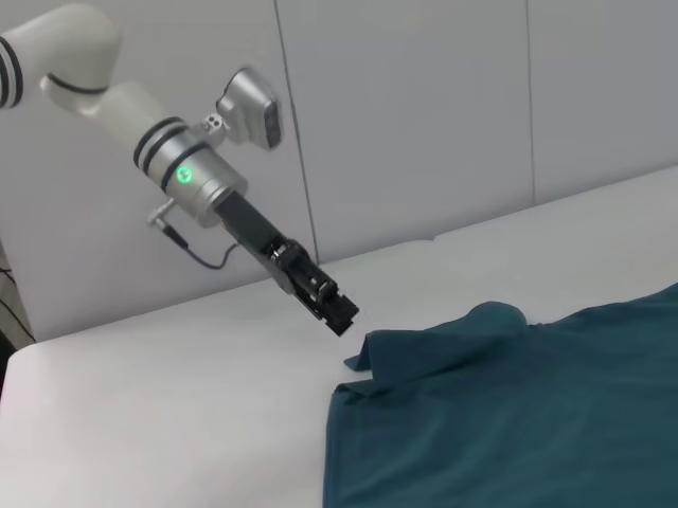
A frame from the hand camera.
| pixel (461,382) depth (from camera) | 59.4 centimetres |
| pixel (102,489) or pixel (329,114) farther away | pixel (329,114) |
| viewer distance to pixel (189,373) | 69.1 centimetres |
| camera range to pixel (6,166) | 74.7 centimetres |
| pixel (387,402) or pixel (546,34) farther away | pixel (546,34) |
